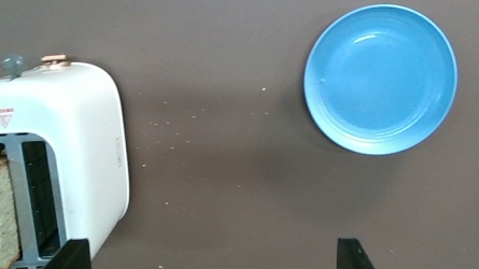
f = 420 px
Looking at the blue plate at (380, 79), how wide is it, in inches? Looks like 7.8 inches.
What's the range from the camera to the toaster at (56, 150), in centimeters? Its depth is about 41.2 centimeters.
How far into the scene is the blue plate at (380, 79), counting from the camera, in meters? I'd say 0.560 meters.
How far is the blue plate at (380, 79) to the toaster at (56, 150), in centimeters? Close to 40.5 centimeters.
